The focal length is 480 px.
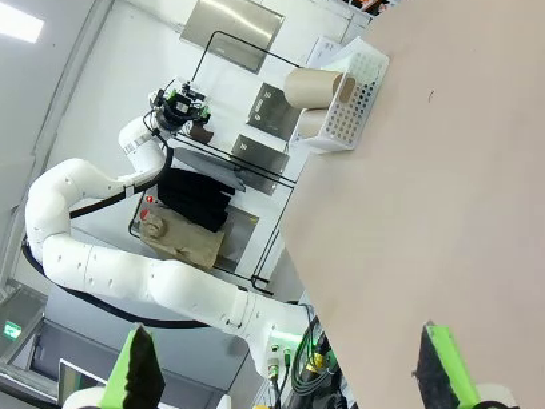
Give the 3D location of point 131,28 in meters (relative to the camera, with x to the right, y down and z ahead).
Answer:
(-1.238, -1.527, 3.943)

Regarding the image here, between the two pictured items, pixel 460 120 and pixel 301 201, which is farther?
pixel 301 201

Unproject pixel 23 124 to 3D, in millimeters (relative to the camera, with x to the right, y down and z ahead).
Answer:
(-1885, -588, 3314)

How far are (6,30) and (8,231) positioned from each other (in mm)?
2071

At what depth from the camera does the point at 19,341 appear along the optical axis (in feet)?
12.01

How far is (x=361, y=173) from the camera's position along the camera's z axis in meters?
0.78

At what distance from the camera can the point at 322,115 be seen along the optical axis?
0.93 m

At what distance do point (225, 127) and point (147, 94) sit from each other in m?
0.74

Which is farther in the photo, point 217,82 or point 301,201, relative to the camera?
point 217,82

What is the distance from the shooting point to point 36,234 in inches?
41.43

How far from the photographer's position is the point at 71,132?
4.04m

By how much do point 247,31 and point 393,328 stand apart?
3.94 m

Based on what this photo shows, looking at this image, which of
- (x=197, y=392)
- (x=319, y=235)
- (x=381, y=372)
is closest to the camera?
(x=381, y=372)

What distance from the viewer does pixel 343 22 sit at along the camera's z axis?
4.12 meters

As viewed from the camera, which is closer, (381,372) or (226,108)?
(381,372)

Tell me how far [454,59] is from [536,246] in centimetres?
35.0

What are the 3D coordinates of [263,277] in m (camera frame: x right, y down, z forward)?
(-0.080, 0.663, 4.392)

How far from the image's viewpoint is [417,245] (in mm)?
510

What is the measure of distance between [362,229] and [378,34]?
0.55m

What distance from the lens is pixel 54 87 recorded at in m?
3.60

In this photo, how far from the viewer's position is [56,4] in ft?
9.63

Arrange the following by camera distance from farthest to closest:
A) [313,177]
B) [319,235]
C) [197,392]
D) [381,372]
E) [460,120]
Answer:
[197,392]
[313,177]
[319,235]
[460,120]
[381,372]

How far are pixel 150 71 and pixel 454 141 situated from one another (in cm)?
388.2
